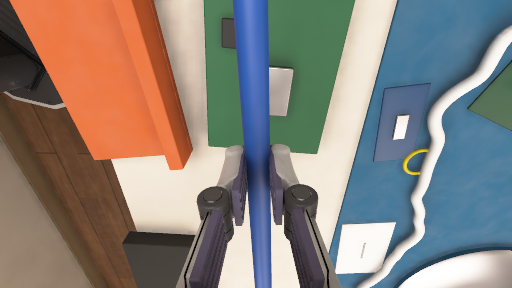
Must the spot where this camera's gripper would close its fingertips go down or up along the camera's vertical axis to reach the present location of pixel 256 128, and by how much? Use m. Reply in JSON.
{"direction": "up", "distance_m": 0.027}

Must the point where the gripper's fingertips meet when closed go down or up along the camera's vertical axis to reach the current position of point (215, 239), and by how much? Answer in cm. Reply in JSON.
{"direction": "down", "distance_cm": 1.8}

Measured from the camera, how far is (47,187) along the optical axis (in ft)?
4.47

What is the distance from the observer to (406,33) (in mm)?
268

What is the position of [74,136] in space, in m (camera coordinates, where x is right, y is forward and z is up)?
(-0.991, 1.215, 0.041)

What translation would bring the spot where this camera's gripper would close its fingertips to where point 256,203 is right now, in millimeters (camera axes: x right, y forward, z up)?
(-1, 10, -21)

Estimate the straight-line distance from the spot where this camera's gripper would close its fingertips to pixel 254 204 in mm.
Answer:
25

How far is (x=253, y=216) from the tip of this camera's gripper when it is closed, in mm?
36

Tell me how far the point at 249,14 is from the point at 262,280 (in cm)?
19.3

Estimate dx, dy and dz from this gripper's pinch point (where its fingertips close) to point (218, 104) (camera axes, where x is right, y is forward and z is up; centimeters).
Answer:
(-5.0, 15.6, 7.0)

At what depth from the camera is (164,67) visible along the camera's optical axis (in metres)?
0.27

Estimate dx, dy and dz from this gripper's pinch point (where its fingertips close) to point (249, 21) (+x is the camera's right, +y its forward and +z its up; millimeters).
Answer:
(-4, -40, 70)

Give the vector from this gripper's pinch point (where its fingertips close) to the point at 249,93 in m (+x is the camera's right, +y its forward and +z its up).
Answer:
(-0.005, -0.025, 0.043)

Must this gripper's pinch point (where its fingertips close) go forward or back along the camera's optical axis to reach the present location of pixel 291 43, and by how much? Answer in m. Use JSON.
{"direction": "forward", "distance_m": 0.119}

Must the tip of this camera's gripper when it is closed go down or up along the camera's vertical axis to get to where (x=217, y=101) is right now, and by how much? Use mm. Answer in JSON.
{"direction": "up", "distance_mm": 73}

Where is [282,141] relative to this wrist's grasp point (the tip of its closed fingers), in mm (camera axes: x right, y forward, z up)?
(36, 181, 22)

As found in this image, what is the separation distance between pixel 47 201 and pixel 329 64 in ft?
5.93

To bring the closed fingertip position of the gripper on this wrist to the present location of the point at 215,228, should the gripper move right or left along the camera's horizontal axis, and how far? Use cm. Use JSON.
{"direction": "left", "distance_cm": 1.7}

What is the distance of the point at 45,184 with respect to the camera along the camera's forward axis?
4.424 feet
